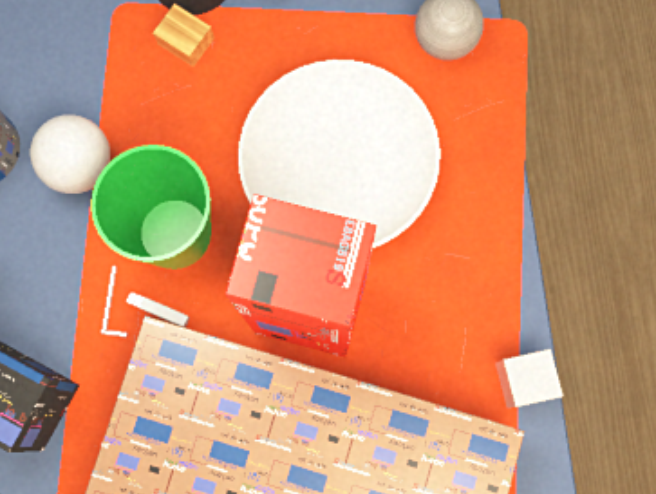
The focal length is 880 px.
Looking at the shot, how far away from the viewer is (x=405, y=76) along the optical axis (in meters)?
0.77

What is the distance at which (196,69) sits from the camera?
2.520ft

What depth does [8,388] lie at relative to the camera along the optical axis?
2.075 ft

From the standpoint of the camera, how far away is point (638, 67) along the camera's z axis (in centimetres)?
174.2

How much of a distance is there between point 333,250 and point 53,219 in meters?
0.32

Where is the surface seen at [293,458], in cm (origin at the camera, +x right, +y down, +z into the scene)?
(-2.5, 15.6, 64.0)

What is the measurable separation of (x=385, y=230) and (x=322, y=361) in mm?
118

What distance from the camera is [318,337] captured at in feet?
2.02

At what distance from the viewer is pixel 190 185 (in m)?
0.69

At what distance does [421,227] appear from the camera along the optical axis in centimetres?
73.7

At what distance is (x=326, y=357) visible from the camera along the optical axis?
714 mm

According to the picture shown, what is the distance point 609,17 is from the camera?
176.5cm

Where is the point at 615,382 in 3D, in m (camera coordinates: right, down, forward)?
(0.523, 0.248, 1.614)

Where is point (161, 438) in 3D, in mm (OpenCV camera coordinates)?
(-124, 142, 644)
